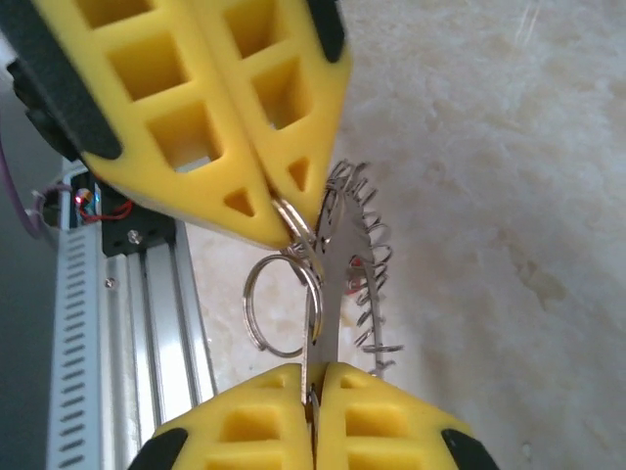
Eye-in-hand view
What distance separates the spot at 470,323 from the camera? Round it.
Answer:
about 0.30m
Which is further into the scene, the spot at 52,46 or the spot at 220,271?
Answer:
the spot at 220,271
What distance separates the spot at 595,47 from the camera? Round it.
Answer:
about 0.47m
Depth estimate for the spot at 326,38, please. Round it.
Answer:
about 0.07m
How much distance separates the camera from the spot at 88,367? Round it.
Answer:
about 0.32m
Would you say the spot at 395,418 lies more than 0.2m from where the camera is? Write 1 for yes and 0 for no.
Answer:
0
